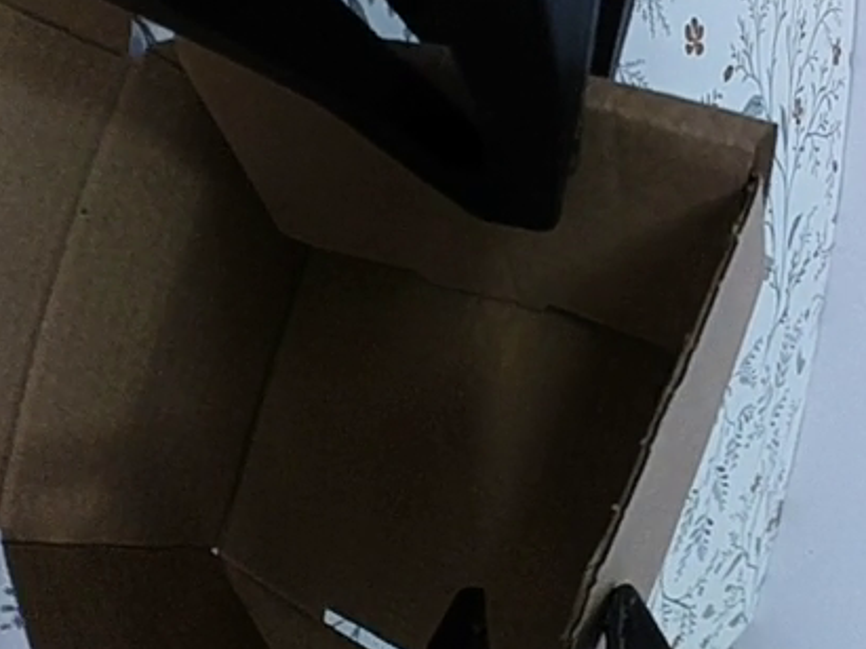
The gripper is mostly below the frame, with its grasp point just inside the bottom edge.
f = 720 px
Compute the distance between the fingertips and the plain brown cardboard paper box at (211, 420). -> roughly 9.8 cm
